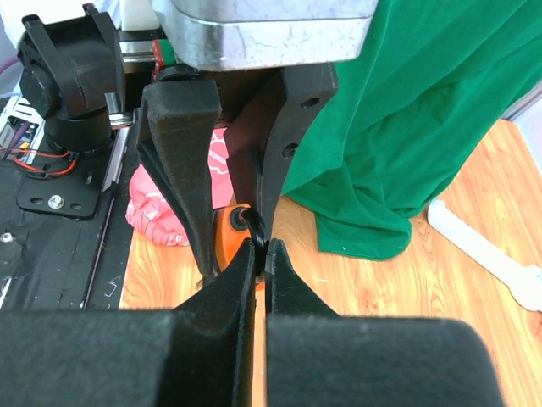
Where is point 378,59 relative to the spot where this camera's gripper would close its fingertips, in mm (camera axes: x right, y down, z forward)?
(97, -145, 167)

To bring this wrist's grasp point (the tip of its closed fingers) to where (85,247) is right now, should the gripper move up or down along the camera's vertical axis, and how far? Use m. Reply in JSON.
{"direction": "down", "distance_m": 0.024}

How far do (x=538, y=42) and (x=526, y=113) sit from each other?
0.428 meters

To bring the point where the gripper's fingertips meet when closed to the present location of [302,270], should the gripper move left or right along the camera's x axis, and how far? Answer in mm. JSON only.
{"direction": "right", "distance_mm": 40}

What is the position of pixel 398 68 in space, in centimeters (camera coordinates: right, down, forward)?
(12.4, -13.1, 34.9)

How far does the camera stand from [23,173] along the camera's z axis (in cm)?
37.0

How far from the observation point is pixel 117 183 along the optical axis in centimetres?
40.3

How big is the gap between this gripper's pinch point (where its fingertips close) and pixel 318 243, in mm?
301

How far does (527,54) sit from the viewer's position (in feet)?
1.334

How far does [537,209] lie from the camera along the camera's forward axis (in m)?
0.627

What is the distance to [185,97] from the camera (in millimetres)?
109

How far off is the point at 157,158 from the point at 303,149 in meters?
0.165

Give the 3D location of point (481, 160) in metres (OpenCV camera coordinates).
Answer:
(0.382, -0.078, 0.648)

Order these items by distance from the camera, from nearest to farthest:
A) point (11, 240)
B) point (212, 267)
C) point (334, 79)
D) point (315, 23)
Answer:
point (315, 23) → point (334, 79) → point (212, 267) → point (11, 240)

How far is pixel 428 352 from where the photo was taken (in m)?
0.031

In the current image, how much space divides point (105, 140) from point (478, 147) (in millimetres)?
630

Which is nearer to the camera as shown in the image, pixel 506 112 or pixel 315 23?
pixel 315 23

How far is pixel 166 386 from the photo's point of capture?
0.035 m

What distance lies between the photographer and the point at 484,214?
57.6cm

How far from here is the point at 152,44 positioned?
0.354 ft

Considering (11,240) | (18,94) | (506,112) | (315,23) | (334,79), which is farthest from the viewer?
(506,112)

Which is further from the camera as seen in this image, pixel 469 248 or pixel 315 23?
pixel 469 248

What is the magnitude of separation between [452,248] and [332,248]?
0.200 meters

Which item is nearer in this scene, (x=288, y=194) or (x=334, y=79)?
(x=334, y=79)

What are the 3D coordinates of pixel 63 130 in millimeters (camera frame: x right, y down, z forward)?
(-203, -72, 359)

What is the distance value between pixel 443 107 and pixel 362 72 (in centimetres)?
26.4

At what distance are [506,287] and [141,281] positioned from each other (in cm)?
48.9
